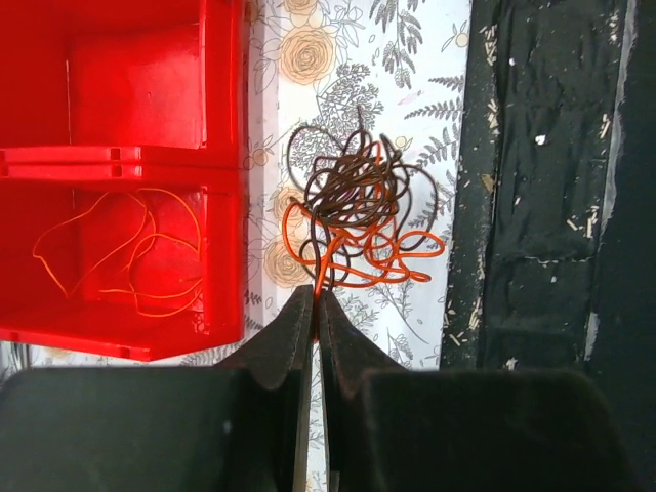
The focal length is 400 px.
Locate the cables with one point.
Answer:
(361, 209)

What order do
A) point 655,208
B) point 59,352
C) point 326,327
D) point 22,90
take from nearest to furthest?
point 326,327 → point 655,208 → point 22,90 → point 59,352

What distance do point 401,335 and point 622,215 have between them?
157mm

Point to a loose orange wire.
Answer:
(129, 260)

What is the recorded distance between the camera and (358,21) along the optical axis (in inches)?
10.59

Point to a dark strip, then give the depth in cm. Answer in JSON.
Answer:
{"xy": [554, 205], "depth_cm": 25.5}

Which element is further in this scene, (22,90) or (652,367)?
(22,90)

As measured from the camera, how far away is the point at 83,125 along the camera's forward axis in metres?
0.328

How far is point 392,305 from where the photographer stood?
0.284 meters

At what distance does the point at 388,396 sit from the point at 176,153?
9.28 inches

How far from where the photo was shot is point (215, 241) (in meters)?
0.268

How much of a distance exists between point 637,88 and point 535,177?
0.071 meters

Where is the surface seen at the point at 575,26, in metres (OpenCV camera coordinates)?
(0.155, -0.136, 0.241)

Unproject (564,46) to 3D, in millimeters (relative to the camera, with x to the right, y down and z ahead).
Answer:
(150, -125, 244)

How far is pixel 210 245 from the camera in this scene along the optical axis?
0.875ft

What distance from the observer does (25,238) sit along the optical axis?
29.6 cm

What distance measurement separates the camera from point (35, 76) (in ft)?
0.982

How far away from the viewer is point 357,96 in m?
0.275

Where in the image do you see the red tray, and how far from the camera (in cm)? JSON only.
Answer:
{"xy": [226, 152], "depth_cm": 26.1}

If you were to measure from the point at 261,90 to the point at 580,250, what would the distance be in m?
0.241

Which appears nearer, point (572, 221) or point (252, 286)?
point (572, 221)
